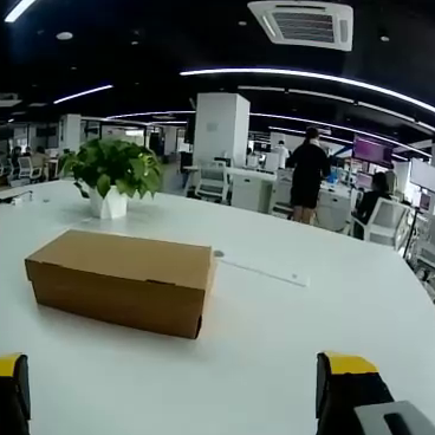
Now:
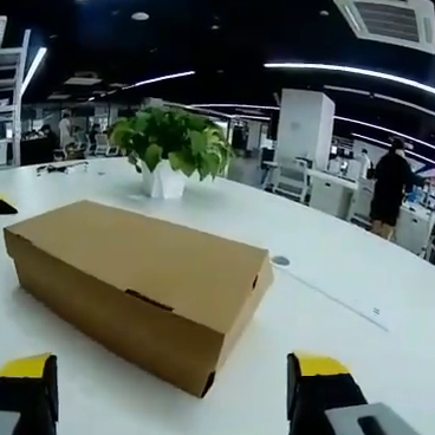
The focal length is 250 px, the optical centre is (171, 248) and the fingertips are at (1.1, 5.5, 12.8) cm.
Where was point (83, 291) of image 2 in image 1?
[105, 291]
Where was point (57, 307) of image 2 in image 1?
[79, 310]
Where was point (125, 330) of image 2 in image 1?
[140, 306]
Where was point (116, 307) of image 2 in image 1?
[131, 295]
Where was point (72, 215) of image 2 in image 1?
[70, 243]
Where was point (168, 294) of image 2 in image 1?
[168, 279]
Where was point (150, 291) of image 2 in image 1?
[157, 278]
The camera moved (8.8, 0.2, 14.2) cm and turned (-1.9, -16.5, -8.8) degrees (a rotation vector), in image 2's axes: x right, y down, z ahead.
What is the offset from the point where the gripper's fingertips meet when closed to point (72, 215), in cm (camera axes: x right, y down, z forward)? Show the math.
Match in image 1: (70, 243)
Lens distortion: small
Without the rotation = (70, 243) rotated by (1.9, 16.5, 8.8) degrees = (149, 226)
Parallax in x = 149 - 72 = 77 px
Pixels from centre = 149 - 171 = -22 px
Depth = (focal length * move right - pixels from centre * move ahead) / parallax = (250 * 8.8 - (-22) * 14.2) / 77 = (2200 - (-312.4)) / 77 = 2512.4 / 77 = 32.6 cm
Right of the camera: about -13.8 cm
Down from the camera: about -4.6 cm
Offset = (right, down, depth) - fingertips = (-13.8, -4.6, 32.6) - (1.1, 5.5, 12.8) = (-14.9, -10.1, 19.8) cm
Between the fingers? no
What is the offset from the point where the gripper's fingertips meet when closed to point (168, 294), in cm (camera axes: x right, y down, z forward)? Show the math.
Match in image 1: (168, 279)
Lens distortion: small
Without the rotation = (168, 279) rotated by (1.9, 16.5, 8.8) degrees = (237, 276)
Parallax in x = 237 - 168 = 69 px
Pixels from centre = 237 - 171 = 66 px
Depth = (focal length * move right - pixels from centre * move ahead) / parallax = (250 * 8.8 - 66 * 14.2) / 69 = (2200 - 937.2) / 69 = 1262.8 / 69 = 18.3 cm
Right of the camera = (x - centre x) * depth / focal length = (168 - 171) * 18.3 / 250 = -0.2 cm
Down from the camera = (y - centre y) * depth / focal length = (294 - 248) * 18.3 / 250 = 3.4 cm
Offset = (right, down, depth) - fingertips = (-0.2, 3.4, 18.3) - (1.1, 5.5, 12.8) = (-1.3, -2.1, 5.5) cm
Between the fingers? no
